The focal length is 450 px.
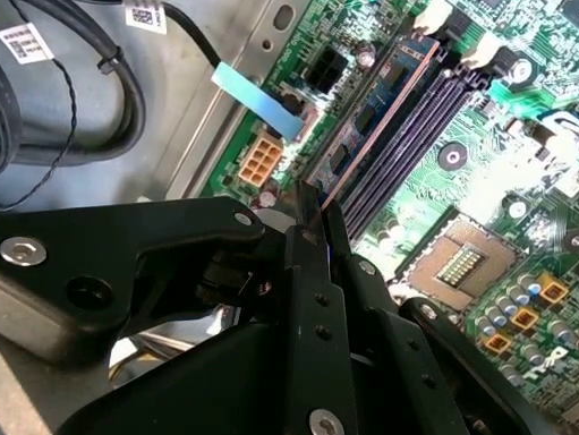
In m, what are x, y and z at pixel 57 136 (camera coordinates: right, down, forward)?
(-0.100, -0.035, 0.192)

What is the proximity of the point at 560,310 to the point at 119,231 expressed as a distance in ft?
0.725

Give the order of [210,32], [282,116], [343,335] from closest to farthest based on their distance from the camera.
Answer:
[343,335] → [282,116] → [210,32]

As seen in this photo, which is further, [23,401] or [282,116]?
[282,116]

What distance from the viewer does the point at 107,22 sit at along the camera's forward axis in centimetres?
17.0

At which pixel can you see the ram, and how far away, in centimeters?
[375,118], 17.1 centimeters

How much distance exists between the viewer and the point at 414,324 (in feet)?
0.325

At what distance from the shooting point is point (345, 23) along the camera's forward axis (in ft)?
0.526

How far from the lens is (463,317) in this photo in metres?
0.221

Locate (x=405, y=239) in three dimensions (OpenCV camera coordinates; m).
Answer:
(0.052, 0.010, 0.201)

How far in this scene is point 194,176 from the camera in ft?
0.647

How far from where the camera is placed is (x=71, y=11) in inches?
6.05

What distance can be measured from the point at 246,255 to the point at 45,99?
0.132 metres

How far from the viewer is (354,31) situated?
0.161 metres

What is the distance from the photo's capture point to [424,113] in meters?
0.170

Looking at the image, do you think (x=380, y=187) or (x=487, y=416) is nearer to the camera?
(x=487, y=416)

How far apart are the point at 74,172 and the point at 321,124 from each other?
113 mm
